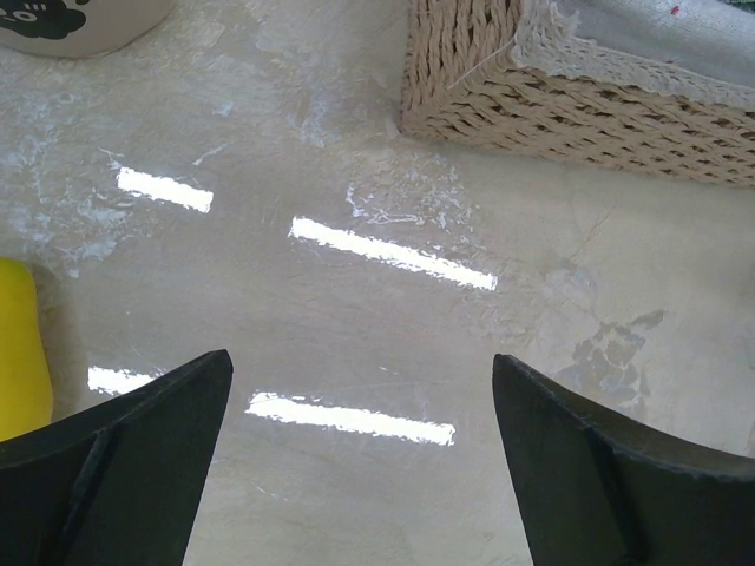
What horizontal direction, left or right, takes the yellow fruit at [25, 374] to the wicker fruit basket at [467, 94] in this picture?
right

Moving the gripper 200 millimetres ahead, are its fingertips left short of the wicker fruit basket at [467, 94]? Answer yes or no.
no

To get the wicker fruit basket at [467, 94] onto the yellow fruit at [25, 374], is the required image direction down or up?
down

